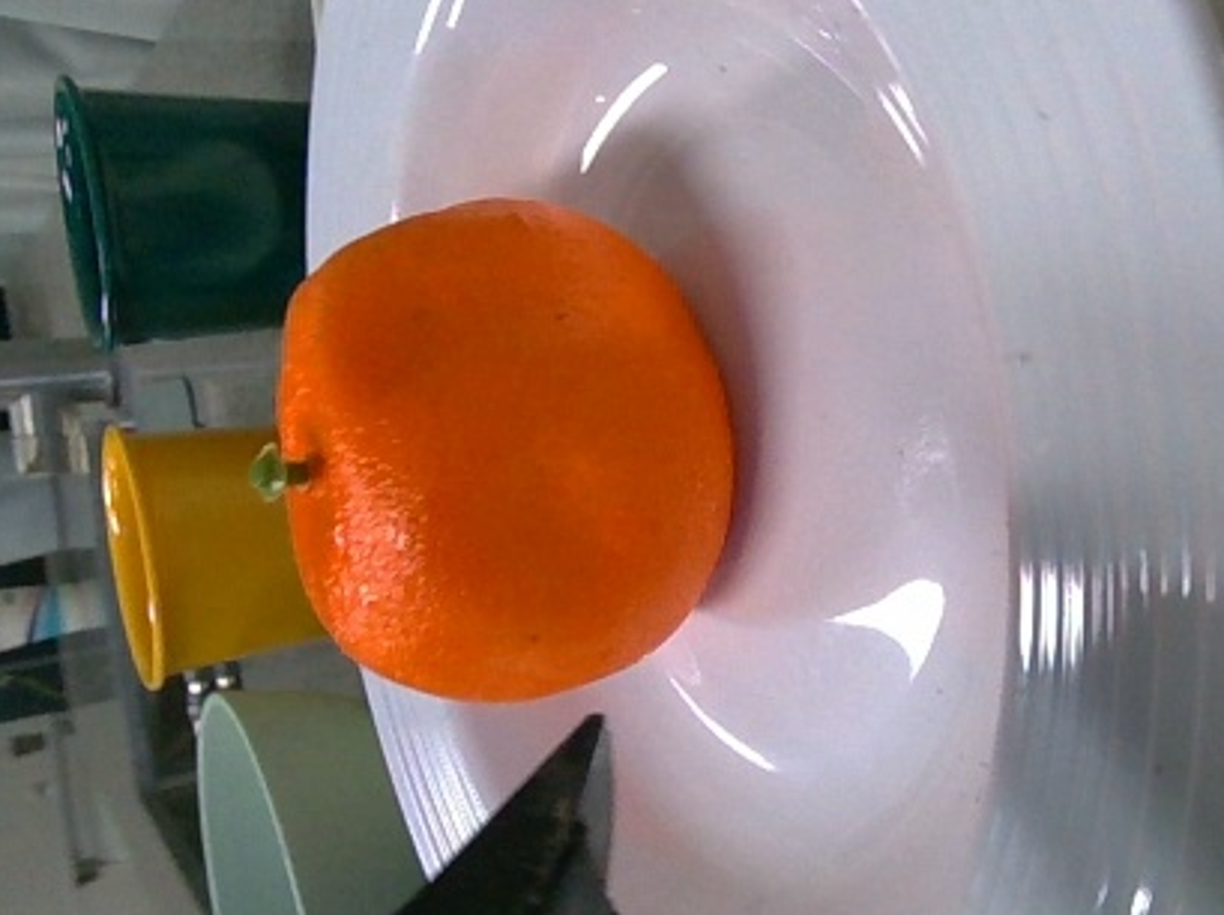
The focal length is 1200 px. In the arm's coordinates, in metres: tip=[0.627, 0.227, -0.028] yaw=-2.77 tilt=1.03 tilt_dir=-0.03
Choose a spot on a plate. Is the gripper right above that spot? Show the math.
Plate: at (1045, 769)
Going straight down, the gripper lands at: (962, 721)
Offset right in the image ~ 0.010 m
Offset up in the image ~ -0.001 m
Image right, in the arm's axes = (cos(yaw), sin(yaw)) = (cos(-2.77), sin(-2.77)) = (-0.932, -0.363)
Image up, in the arm's axes = (-sin(yaw), cos(yaw)) = (0.363, -0.932)
Move = offset right * image right + offset up * image up = 0.010 * (-0.932, -0.363) + (-0.001) * (0.363, -0.932) = (-0.010, -0.003) m
New position = tip + move = (0.627, 0.227) + (-0.010, -0.003) = (0.617, 0.224) m
Length of the move = sqrt((-0.010)**2 + (-0.003)**2) = 0.010 m
Lined up (within 0.02 m)? 0.010 < 0.02, so yes
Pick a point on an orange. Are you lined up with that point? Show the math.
Orange: at (507, 441)
Going straight down, the gripper lands at: (962, 721)
Offset right in the image ~ -0.071 m
Offset up in the image ~ 0.017 m
Image right, in the arm's axes = (cos(yaw), sin(yaw)) = (cos(-2.77), sin(-2.77)) = (-0.932, -0.363)
Image up, in the arm's axes = (-sin(yaw), cos(yaw)) = (0.363, -0.932)
Move = offset right * image right + offset up * image up = -0.071 * (-0.932, -0.363) + 0.017 * (0.363, -0.932) = (0.072, 0.010) m
New position = tip + move = (0.627, 0.227) + (0.072, 0.010) = (0.699, 0.237) m
Length of the move = sqrt(0.072**2 + 0.010**2) = 0.073 m
Lined up (within 0.02 m)? 0.073 >= 0.02, so no
